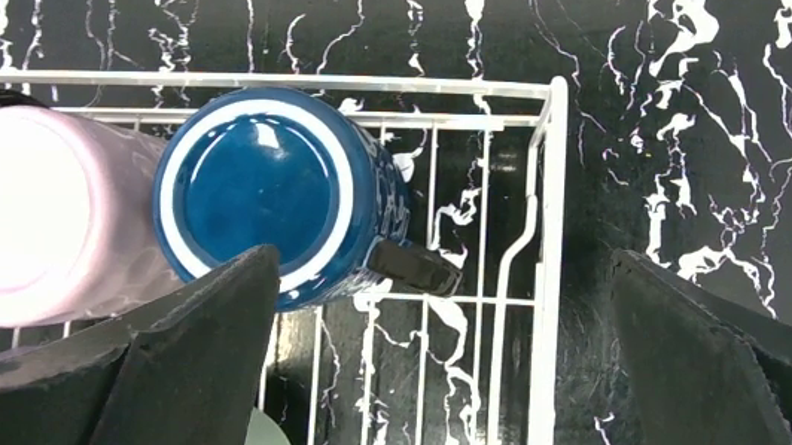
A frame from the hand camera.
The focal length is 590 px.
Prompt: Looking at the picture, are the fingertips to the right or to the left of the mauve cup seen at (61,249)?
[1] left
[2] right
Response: 2

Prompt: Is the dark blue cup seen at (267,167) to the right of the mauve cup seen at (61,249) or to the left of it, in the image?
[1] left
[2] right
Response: 2

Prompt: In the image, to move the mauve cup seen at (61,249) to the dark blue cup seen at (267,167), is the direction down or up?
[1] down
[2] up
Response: 2

